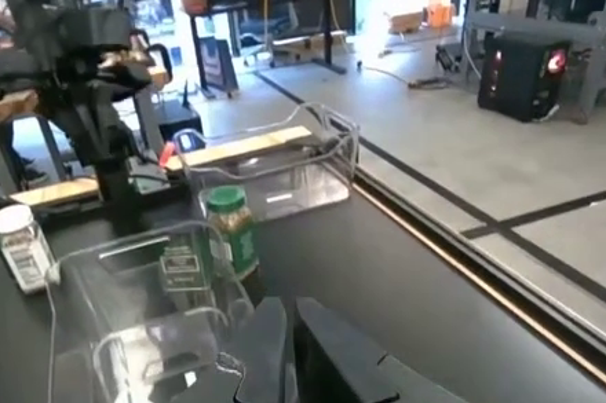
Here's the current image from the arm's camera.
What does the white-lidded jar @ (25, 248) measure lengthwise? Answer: 3.5 in
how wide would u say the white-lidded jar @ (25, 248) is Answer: 1.7 in
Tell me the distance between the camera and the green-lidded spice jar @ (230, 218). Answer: 16.5 in
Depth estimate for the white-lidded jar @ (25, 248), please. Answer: 17.0 in
